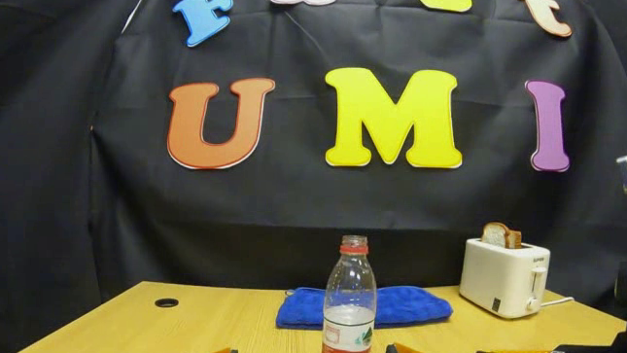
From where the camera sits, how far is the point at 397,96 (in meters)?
0.706

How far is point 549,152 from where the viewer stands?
629mm

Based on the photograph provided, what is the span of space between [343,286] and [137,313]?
42.5 centimetres

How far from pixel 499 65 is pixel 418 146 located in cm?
37.9

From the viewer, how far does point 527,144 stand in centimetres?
64.4

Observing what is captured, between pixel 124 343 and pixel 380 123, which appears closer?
pixel 124 343

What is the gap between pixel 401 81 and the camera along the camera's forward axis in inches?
27.92

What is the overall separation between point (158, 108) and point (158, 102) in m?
0.020

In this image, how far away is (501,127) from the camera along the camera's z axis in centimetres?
66.2

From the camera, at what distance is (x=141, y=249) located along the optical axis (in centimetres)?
68.0

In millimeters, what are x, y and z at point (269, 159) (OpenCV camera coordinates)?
(-101, -45, 709)

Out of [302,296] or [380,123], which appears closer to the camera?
[302,296]

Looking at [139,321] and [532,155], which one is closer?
[139,321]

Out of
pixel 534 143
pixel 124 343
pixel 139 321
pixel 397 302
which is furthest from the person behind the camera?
pixel 534 143

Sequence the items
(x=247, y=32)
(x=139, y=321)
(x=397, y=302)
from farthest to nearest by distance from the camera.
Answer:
1. (x=247, y=32)
2. (x=397, y=302)
3. (x=139, y=321)

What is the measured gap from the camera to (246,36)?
0.781 m

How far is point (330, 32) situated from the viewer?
0.750m

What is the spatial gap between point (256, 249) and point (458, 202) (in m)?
0.487

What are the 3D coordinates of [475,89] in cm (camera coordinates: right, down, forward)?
(40.7, -26.7, 68.5)

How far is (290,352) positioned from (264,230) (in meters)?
0.347

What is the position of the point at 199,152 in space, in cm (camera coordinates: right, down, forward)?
(-27.3, -7.3, 71.0)

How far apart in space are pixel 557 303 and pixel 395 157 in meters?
0.561

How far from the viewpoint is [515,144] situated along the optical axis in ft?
2.133
